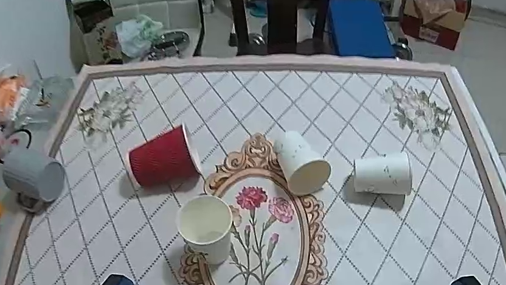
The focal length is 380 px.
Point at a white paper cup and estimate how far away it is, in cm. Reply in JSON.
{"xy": [206, 228], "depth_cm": 49.4}
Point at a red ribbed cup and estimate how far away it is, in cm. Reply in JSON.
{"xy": [162, 158], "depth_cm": 56.7}
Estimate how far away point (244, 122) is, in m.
0.705
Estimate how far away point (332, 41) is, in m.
1.797
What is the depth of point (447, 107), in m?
0.752
